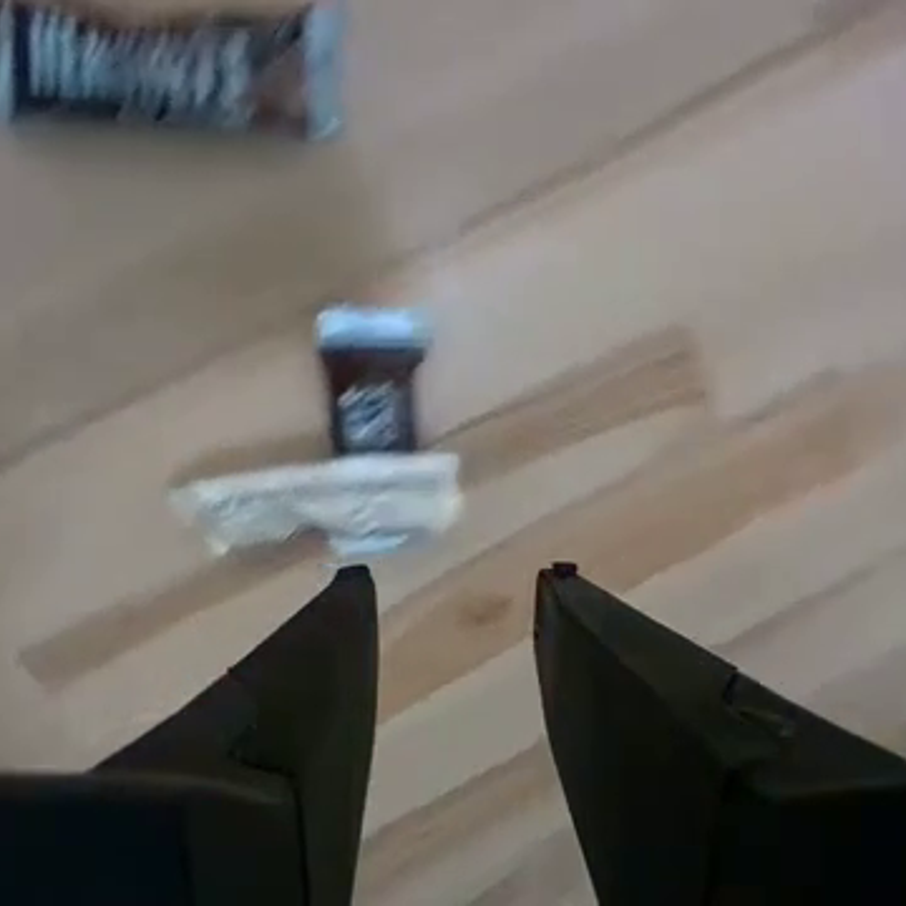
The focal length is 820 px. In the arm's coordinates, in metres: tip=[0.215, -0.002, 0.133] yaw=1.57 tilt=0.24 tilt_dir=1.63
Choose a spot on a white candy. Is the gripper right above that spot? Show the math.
White candy: pixel (318, 504)
Spot straight below the gripper: (305, 368)
Gap right in the image ≈ 0.000 m
Gap up in the image ≈ -0.037 m
Image right, in the arm's axes = (cos(yaw), sin(yaw)) = (cos(1.57), sin(1.57)) = (0.001, 1.000)
Image up, in the arm's axes = (-sin(yaw), cos(yaw)) = (-1.000, 0.001)
Move = gap right * image right + gap up * image up = 0.000 * (0.001, 1.000) + (-0.037) * (-1.000, 0.001) = (0.037, 0.000) m
New position = tip + move = (0.215, -0.002) + (0.037, 0.000) = (0.252, -0.002) m
Length of the move = sqrt(0.037^2 + 0.000^2) = 0.037 m
Lined up (within 0.02 m)? 0.037 >= 0.02, so no
